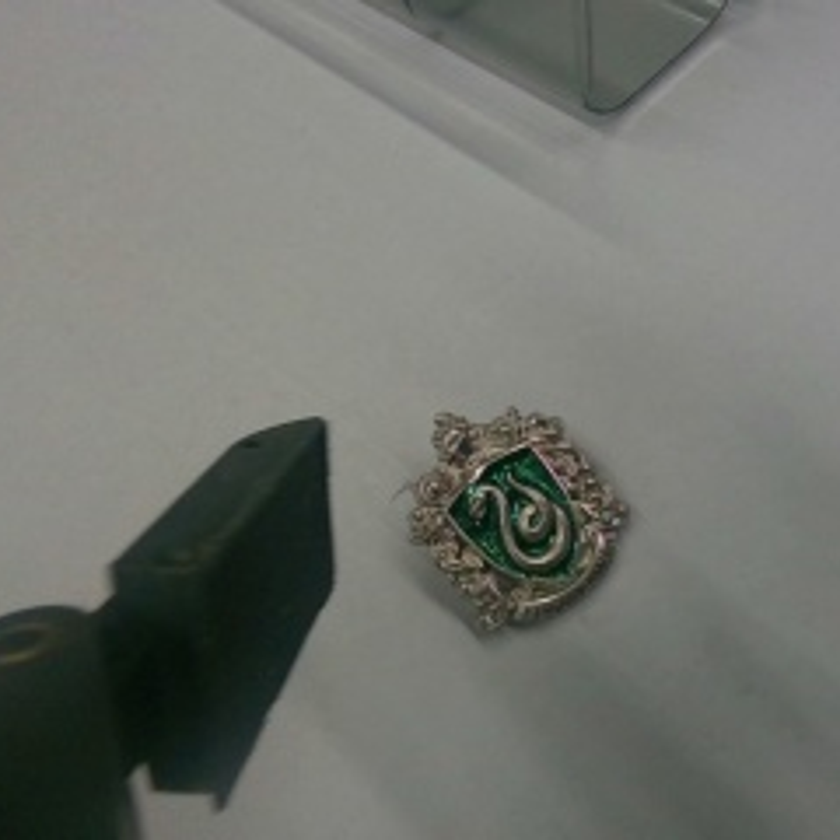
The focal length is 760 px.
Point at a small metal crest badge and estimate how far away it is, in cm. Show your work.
Position in the image: (516, 516)
Opposite edges: (435, 417), (575, 592)
Size in the image = sqrt((575 - 435)^2 + (592 - 417)^2) = 224 px
Real size: about 3.9 cm
Depth = focal length * real size / size in the image = 760 * 3.9 / 224 = 13.2 cm
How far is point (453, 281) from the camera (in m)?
0.167
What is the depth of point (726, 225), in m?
0.165
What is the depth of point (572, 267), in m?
0.165
